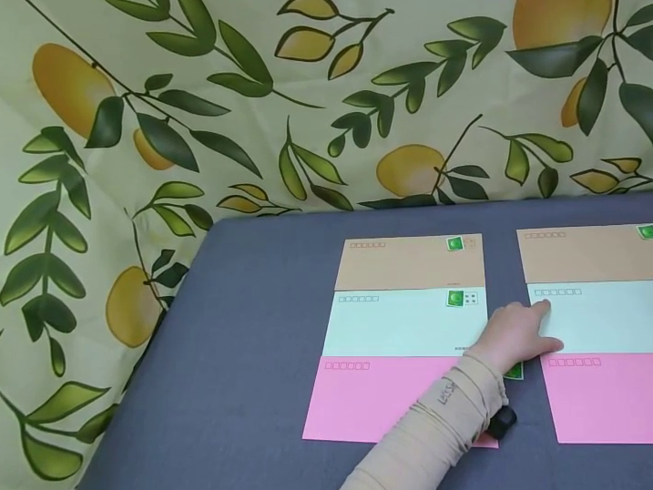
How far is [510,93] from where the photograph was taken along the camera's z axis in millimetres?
488

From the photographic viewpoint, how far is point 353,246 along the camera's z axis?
69.2 cm

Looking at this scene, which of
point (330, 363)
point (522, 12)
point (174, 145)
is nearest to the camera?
point (522, 12)

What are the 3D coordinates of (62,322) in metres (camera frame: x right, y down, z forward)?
(-0.286, 0.093, 0.524)

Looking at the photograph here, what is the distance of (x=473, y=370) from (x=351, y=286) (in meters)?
0.265

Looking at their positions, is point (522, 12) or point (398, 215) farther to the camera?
point (398, 215)

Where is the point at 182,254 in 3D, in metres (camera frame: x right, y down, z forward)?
(-0.230, 0.016, 0.736)

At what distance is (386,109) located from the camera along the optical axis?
547 millimetres

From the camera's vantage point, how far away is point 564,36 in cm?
40.7

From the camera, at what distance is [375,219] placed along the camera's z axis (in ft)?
2.380

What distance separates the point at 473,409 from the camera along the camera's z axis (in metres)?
0.394

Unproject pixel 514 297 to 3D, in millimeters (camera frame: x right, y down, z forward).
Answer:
(256, 81, 547)

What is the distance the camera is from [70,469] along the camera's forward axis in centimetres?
52.9

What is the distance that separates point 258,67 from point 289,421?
1.601ft

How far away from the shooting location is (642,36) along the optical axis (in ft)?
1.384

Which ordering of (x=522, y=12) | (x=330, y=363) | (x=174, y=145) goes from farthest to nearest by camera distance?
(x=174, y=145)
(x=330, y=363)
(x=522, y=12)

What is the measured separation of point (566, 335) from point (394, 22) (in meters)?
0.458

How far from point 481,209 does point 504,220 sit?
0.047 meters

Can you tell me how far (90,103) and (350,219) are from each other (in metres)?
0.405

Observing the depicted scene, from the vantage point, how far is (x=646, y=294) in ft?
1.604

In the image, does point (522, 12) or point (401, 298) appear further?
point (401, 298)

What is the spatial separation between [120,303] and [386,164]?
41.4 cm
